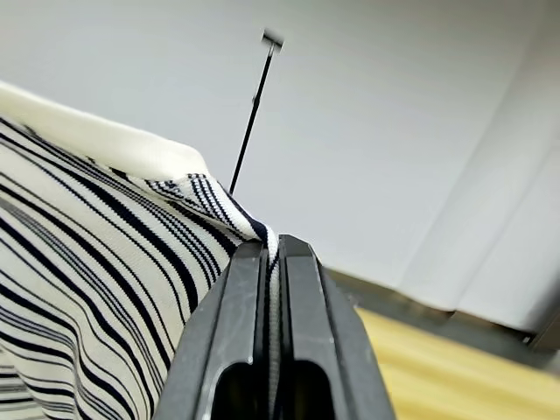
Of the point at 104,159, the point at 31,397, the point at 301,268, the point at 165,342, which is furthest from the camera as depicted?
the point at 31,397

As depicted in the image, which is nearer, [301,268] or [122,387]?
[301,268]

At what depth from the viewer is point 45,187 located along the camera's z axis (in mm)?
113

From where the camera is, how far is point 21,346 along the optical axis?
0.153 meters

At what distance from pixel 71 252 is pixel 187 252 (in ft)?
0.210

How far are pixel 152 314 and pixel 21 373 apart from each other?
0.121m

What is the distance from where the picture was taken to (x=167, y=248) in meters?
0.106

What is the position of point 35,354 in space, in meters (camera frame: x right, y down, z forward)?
(-0.145, 0.077, 0.156)

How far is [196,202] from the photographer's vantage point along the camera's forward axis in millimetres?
91

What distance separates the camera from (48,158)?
10.4cm

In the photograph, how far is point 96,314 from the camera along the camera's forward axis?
13.6 centimetres

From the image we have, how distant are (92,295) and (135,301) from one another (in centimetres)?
2.8

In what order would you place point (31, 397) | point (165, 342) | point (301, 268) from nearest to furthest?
point (301, 268) < point (165, 342) < point (31, 397)

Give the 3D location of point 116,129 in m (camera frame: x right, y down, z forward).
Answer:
(-0.056, -0.033, 0.091)

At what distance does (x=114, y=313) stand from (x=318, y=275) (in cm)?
11.4

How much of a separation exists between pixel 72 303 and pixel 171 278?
0.247 ft

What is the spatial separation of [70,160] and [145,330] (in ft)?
0.263

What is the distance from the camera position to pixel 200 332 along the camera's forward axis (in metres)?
0.061

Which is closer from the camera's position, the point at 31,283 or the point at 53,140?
the point at 53,140

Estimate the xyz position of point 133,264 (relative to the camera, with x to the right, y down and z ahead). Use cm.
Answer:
(-6.2, 1.7, 11.4)

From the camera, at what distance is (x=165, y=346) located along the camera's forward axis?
0.123 m

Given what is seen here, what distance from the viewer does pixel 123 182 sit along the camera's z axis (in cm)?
10.0

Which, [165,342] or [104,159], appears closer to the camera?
[104,159]
